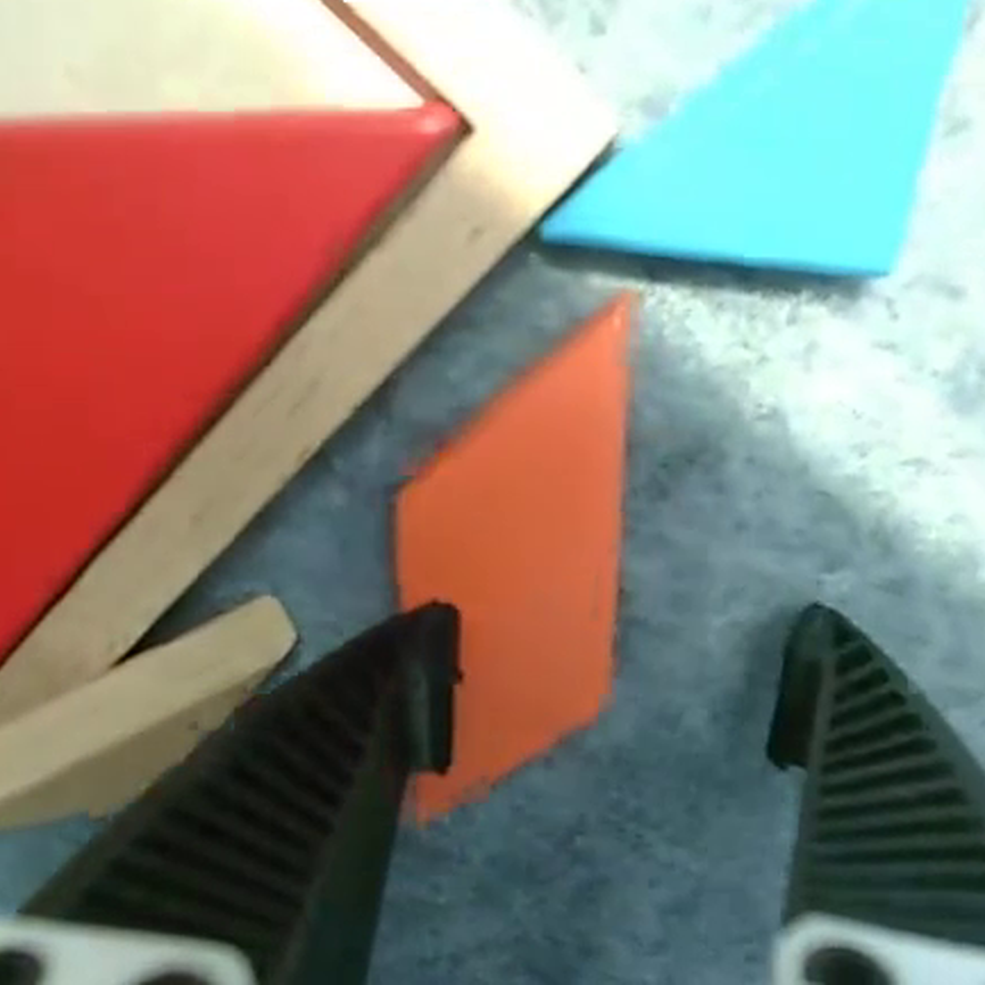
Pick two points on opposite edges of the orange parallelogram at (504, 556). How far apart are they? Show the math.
Actual span ≈ 2.7 cm
Endpoints: (390, 550), (619, 564)
Span in the image = √((619 − 390)² + (564 − 550)²) = 229 px
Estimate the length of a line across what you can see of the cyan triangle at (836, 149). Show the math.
Actual span ≈ 2.3 cm
Endpoints: (752, 47), (906, 235)
Span in the image = √((906 − 752)² + (235 − 47)²) = 243 px
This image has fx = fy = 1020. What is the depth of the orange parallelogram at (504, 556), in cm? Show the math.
Distance from the camera = focal length × actual span / span in the image = 1020 × 2.7 / 229 = 12.0 cm
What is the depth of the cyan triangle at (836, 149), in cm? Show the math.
Distance from the camera = focal length × actual span / span in the image = 1020 × 2.3 / 243 = 9.7 cm
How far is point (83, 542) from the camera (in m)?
0.113
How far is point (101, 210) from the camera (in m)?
0.098
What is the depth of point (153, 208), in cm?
9.8
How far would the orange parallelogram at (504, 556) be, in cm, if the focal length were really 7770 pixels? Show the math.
Distance from the camera = focal length × actual span / span in the image = 7770 × 2.7 / 229 = 91.6 cm
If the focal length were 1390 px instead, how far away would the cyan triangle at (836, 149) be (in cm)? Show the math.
Distance from the camera = focal length × actual span / span in the image = 1390 × 2.3 / 243 = 13.2 cm
